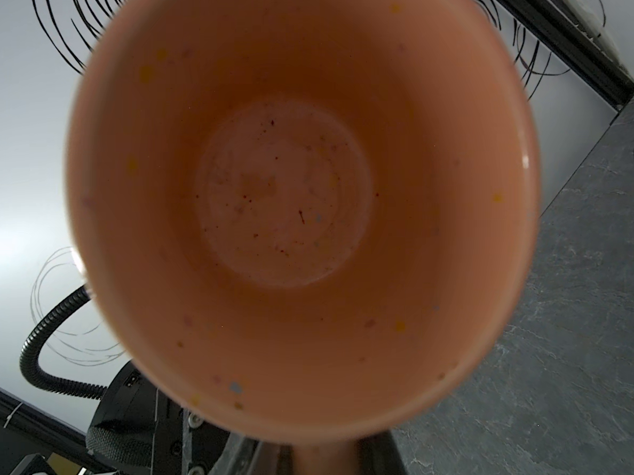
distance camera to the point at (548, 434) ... 36.1 centimetres
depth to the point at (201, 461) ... 16.1 centimetres
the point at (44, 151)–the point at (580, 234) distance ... 79.5 centimetres
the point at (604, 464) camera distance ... 30.5 centimetres
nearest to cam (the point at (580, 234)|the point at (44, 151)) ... the point at (580, 234)
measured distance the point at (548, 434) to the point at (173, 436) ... 36.5 centimetres
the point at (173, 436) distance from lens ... 19.0 centimetres
